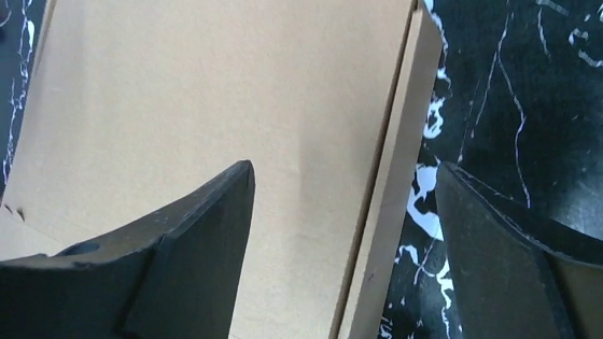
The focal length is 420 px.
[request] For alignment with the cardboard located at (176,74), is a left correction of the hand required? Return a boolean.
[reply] true
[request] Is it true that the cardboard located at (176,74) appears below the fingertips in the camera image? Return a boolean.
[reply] false
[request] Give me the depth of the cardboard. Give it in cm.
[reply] roughly 23.9 cm
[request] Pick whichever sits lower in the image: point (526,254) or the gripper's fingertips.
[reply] point (526,254)
